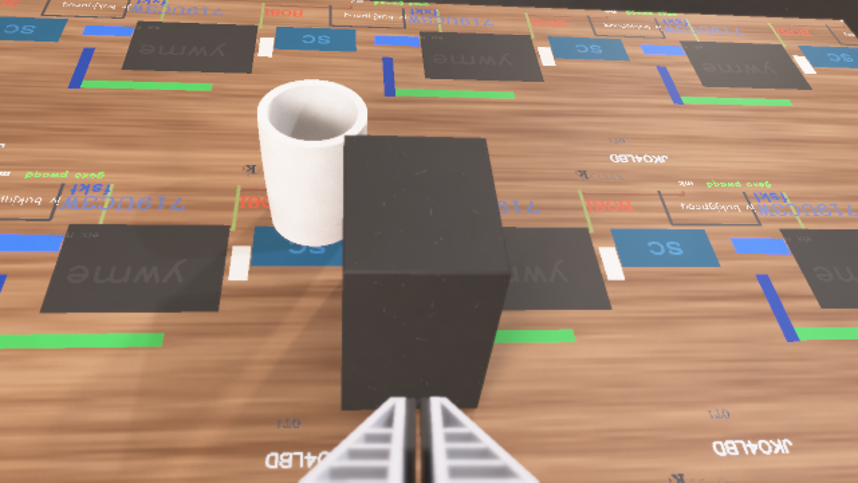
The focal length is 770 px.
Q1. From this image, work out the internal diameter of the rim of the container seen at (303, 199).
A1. 37 millimeters

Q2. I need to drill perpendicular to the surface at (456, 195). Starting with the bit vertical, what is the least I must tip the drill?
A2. 0 degrees

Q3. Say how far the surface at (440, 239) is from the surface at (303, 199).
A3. 97 millimeters

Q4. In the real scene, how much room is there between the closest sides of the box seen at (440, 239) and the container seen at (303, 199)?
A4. 18 millimeters

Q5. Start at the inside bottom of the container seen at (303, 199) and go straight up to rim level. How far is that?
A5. 55 millimeters

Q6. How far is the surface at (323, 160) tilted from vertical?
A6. 1 degree

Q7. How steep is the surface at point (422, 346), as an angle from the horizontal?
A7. 90 degrees

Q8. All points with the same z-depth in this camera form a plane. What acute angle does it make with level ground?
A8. 43 degrees

